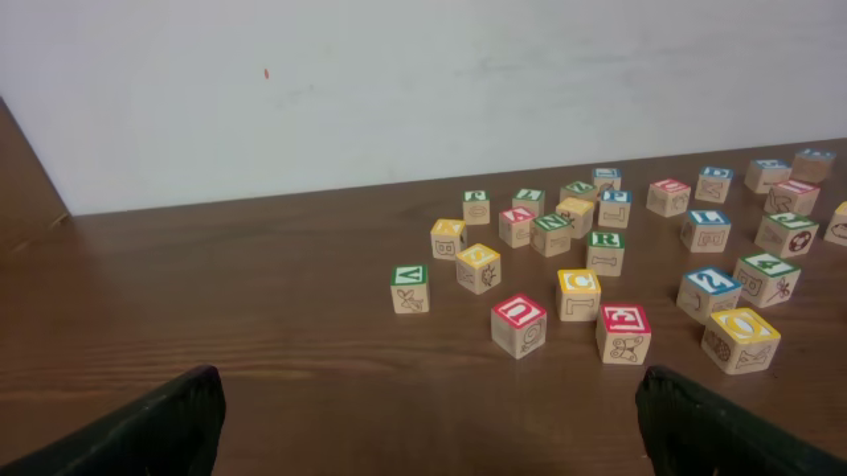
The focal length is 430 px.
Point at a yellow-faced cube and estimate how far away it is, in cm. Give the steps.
Position in the image: (739, 343)
Edges: (716, 364), (761, 319)
Apparent span = √((761 - 716)² + (364 - 319)²) = 64 px
Actual span ≈ 4.1 cm
Distance = focal length × actual span / apparent span = 430 × 4.1 / 64 = 27.5 cm
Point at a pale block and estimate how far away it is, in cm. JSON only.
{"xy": [765, 275], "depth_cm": 32.2}
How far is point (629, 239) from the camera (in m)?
0.44
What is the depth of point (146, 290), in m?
0.45
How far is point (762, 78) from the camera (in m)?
0.56
